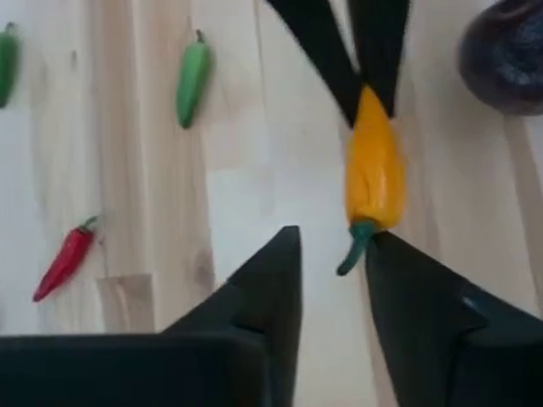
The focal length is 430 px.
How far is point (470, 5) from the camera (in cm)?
24.6
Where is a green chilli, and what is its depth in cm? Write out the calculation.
Pixel: (4, 44)
Edges: (1, 108), (5, 27)
Span in the image = √((5 − 1)² + (108 − 27)²) = 81 px
Physical span ≈ 5.9 cm
Depth = focal length × physical span ÷ span in the image = 430 × 5.9 ÷ 81 = 31.3 cm
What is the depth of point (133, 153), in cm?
28.5
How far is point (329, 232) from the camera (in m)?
0.250
